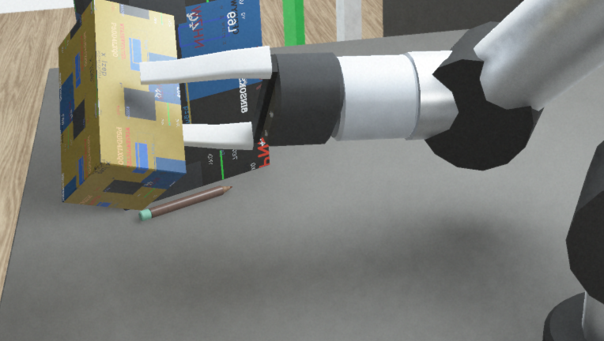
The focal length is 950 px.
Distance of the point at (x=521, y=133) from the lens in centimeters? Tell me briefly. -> Close to 74.4 cm.
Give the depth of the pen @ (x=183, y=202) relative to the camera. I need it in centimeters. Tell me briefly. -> Its depth is about 92.9 cm.
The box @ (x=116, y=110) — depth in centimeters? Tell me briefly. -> About 69.0 cm from the camera.
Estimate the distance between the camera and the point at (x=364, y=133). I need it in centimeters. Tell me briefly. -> The point at (x=364, y=133) sits about 75.8 cm away.
